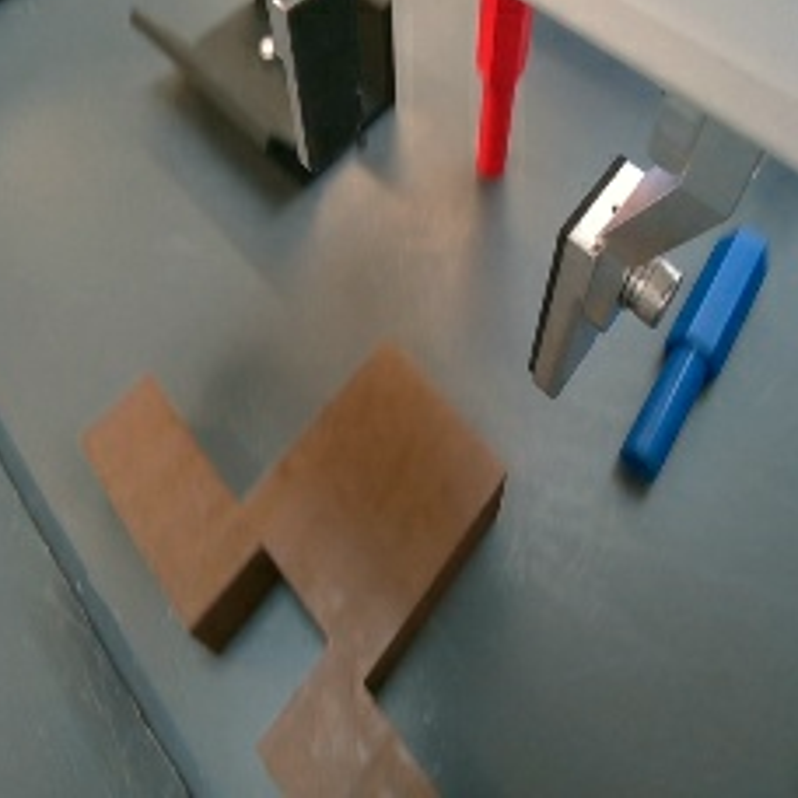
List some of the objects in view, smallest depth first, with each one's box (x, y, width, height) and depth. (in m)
1. brown wooden block: [88, 346, 416, 452]; 0.184 m
2. blue plastic peg: [620, 228, 146, 255]; 0.228 m

